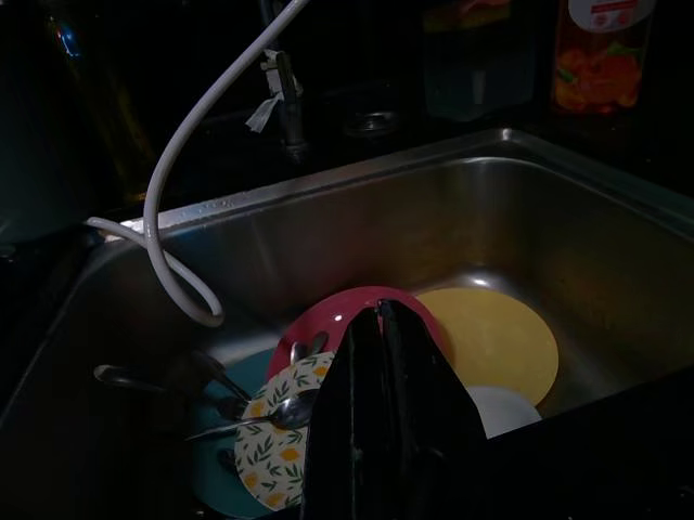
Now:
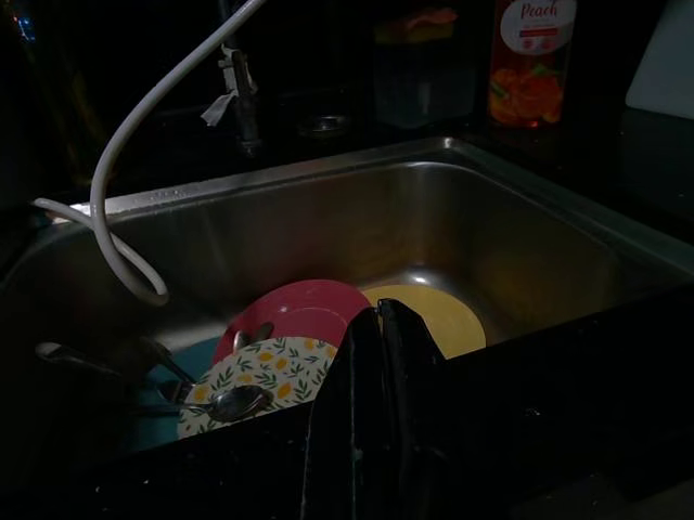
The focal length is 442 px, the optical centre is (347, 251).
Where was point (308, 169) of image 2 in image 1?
[358, 172]
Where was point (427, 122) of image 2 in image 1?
[483, 114]
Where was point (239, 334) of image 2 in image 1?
[294, 346]
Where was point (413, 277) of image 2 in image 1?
[473, 280]
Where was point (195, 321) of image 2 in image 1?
[248, 332]
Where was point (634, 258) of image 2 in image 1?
out of view
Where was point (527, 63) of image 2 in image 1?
[599, 41]
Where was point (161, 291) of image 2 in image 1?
[215, 311]
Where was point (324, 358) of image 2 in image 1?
hidden
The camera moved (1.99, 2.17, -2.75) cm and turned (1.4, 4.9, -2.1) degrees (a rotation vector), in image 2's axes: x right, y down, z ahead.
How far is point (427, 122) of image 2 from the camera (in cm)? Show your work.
In image 1: (483, 114)
Lens distortion: small
Corrected for the turn = (483, 114) rotated by (-1.4, -4.9, 2.1) degrees = (446, 133)
Disparity in x = 446 - 427 = 19 px
Pixels from centre = 446 - 347 = 99 px
Depth = (focal length × move right - pixels from centre × move ahead) / disparity = (442 × 1.99 - 99 × (-2.75)) / 19 = (879.58 - (-272.25)) / 19 = 1151.83 / 19 = 60.6 cm
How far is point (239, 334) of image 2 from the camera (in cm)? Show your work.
In image 1: (294, 346)
Lens distortion: small
Corrected for the turn = (294, 346) rotated by (-1.4, -4.9, 2.1) degrees = (251, 356)
Disparity in y = 356 - 334 = 22 px
Pixels from centre = 356 - 251 = 105 px
Depth = (focal length × move down - pixels from centre × move ahead) / disparity = (442 × 2.17 - 105 × (-2.75)) / 22 = (959.14 - (-288.75)) / 22 = 1247.89 / 22 = 56.7 cm
